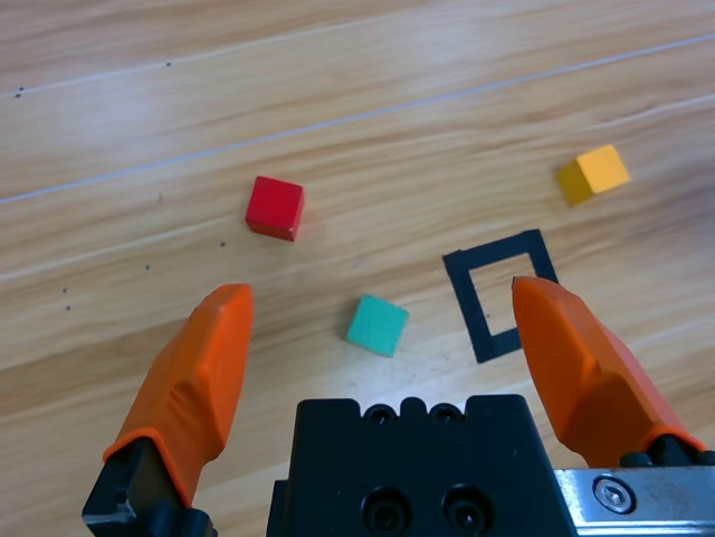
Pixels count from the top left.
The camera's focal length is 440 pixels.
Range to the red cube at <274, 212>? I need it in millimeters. 361
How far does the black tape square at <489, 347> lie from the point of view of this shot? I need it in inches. 15.7
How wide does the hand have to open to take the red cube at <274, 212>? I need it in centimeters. 4.4
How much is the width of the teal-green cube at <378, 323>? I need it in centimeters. 3.9
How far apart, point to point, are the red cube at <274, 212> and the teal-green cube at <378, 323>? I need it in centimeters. 12.4
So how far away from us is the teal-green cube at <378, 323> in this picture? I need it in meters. 0.353
